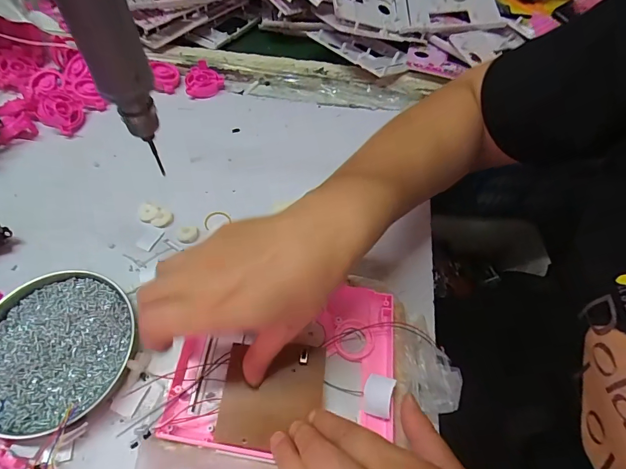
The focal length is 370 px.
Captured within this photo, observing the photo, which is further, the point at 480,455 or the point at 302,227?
the point at 480,455

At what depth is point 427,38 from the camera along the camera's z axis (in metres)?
0.56

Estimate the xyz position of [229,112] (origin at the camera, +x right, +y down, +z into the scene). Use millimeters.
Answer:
(-117, -170, 505)

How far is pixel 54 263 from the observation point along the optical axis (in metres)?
0.36

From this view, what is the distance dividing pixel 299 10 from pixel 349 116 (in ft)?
0.66

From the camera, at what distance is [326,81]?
1.727 feet

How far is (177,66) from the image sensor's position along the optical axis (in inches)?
21.19

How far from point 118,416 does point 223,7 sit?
1.976 feet

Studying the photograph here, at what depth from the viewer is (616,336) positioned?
215 mm

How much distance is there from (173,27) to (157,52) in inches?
1.90

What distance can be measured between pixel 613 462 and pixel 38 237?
0.50 meters

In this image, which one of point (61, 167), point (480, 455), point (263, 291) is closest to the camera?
point (263, 291)

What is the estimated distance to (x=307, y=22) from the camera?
56.8cm

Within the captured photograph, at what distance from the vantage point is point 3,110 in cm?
44.9

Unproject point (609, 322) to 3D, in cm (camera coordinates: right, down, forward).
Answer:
(16.2, 4.9, 22.1)

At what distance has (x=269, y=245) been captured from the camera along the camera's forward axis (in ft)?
0.72

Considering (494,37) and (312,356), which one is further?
(494,37)

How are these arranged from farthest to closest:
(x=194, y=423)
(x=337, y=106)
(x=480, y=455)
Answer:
(x=337, y=106)
(x=480, y=455)
(x=194, y=423)

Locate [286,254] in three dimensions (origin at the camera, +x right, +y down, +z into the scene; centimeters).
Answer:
(-1.6, 1.2, 21.3)

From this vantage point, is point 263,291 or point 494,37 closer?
point 263,291

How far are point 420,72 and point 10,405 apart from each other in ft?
1.92

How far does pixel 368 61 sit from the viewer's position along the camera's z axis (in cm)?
53.3

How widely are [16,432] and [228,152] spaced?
35.0cm
